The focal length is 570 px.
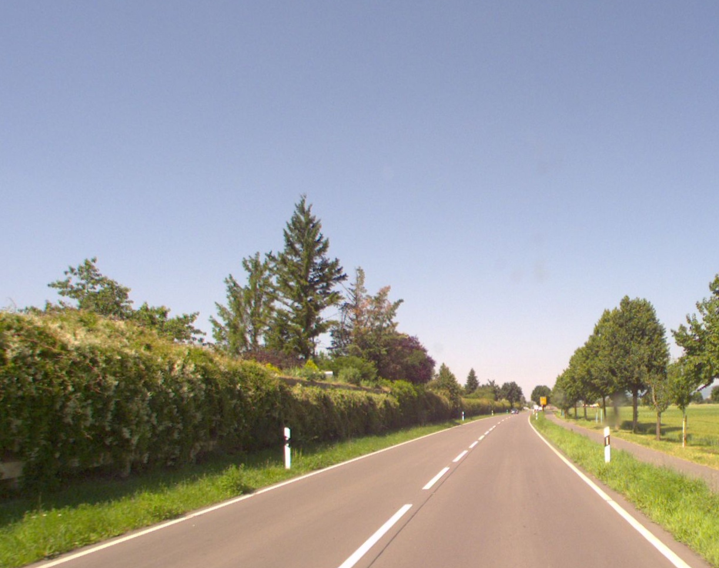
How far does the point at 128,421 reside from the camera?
39.7ft

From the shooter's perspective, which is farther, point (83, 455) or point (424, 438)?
point (424, 438)

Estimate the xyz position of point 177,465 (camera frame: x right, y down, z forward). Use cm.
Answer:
(-390, 402, 1342)

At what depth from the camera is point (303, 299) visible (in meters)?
41.1

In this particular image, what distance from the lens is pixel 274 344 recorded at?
3903 centimetres

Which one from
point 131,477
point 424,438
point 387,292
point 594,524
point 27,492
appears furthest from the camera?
point 387,292

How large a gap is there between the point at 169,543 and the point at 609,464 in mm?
9098

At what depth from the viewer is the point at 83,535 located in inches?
301

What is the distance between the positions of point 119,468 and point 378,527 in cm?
701

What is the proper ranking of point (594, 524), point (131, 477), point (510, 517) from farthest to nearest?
point (131, 477), point (510, 517), point (594, 524)

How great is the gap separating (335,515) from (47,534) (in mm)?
3373

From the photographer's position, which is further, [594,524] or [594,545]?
[594,524]

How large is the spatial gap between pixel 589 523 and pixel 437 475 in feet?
20.4

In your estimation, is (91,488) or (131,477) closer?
(91,488)

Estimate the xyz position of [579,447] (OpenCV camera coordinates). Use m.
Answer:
(7.36, 5.27, 17.67)

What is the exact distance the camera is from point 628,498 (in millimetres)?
8092

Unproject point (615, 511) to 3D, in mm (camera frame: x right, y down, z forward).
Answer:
(3634, 3150, 7220)

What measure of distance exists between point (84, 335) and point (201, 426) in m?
3.84

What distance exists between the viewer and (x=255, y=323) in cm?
4433

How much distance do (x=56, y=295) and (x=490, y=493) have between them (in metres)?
23.1

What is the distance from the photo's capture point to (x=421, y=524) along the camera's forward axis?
710 cm

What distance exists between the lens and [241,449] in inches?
669

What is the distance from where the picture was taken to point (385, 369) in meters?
42.0
